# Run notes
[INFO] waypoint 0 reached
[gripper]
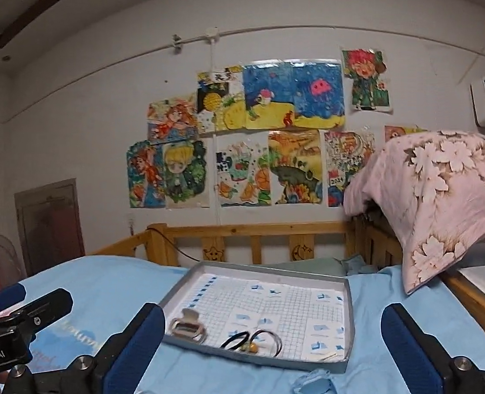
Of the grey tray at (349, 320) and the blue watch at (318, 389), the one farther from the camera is the grey tray.
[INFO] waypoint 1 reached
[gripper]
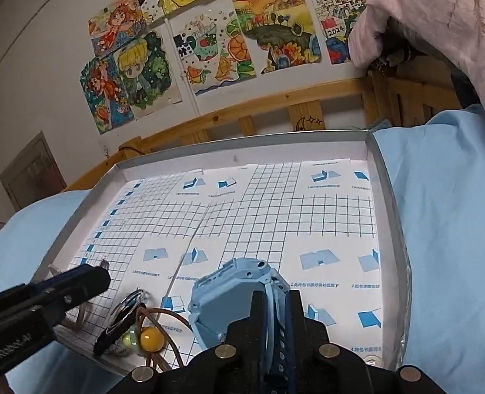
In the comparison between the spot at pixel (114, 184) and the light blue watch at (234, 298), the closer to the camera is the light blue watch at (234, 298).
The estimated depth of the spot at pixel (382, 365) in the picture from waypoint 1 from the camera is 11 cm.
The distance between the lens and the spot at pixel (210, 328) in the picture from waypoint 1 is 13 cm.
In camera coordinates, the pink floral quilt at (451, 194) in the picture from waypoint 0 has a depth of 45 cm.
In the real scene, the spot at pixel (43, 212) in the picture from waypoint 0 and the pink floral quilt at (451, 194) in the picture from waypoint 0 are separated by 236 cm, point to point.
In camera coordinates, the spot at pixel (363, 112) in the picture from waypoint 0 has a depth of 120 cm.
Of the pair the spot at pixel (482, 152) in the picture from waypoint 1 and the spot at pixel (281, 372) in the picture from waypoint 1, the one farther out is the spot at pixel (482, 152) in the picture from waypoint 1.
